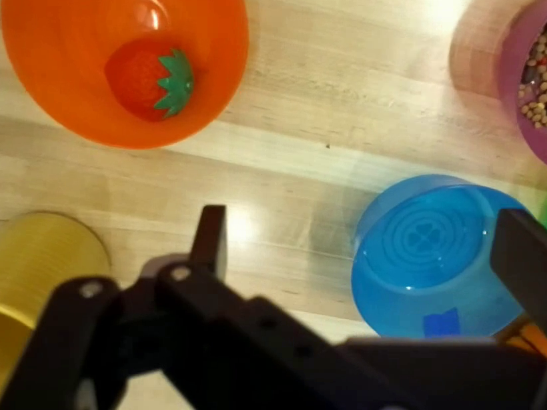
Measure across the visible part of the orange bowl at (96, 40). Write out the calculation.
Actual size ≈ 12.1 cm
Opposite edges: (4, 40), (247, 40)
Size in pixels = 247 - 4 = 243 px
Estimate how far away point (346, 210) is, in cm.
33.3
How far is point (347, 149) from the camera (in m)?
0.316
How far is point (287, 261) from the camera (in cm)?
34.7
